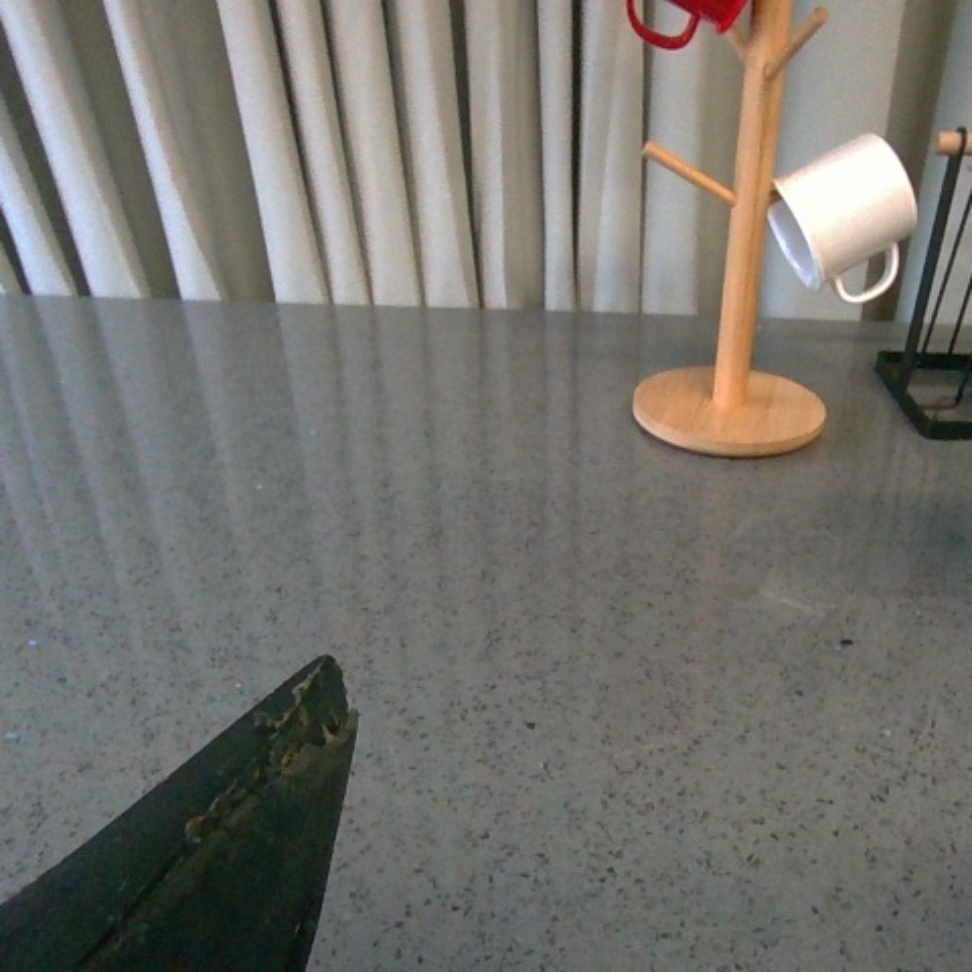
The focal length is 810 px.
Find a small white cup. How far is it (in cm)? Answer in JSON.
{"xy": [845, 211], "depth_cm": 45.5}
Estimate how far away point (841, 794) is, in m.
0.273
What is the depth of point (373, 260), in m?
0.724
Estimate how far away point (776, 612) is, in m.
0.361
